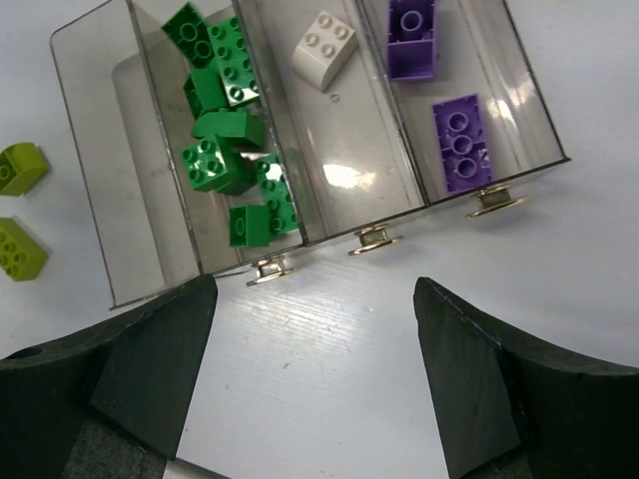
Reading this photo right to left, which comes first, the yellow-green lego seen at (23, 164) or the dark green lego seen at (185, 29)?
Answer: the dark green lego
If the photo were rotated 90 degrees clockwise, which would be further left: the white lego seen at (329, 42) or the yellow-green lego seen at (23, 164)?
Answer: the yellow-green lego
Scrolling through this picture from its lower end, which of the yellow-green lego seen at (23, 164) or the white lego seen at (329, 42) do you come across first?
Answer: the yellow-green lego
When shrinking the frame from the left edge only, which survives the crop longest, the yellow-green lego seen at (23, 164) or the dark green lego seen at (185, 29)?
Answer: the dark green lego
